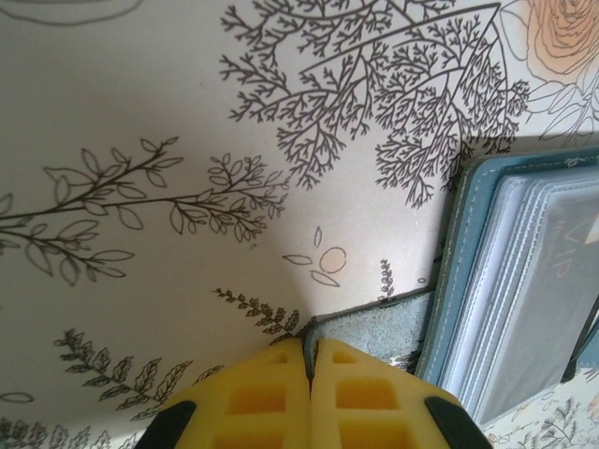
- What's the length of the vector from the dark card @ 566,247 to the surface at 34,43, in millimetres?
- 138 mm
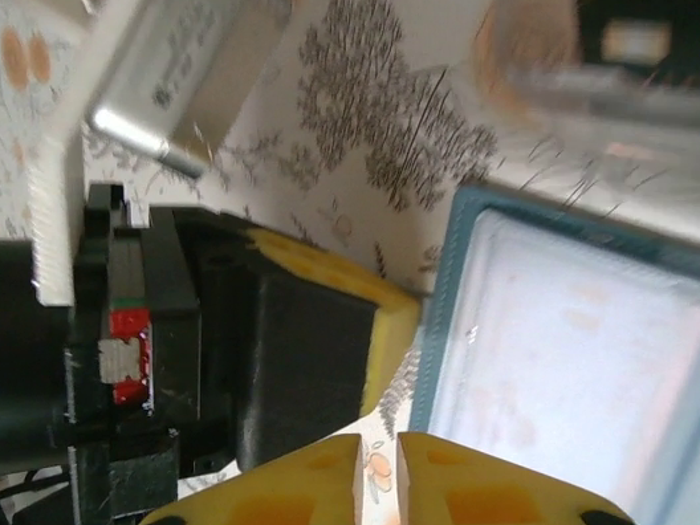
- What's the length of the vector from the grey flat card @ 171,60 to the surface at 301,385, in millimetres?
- 83 mm
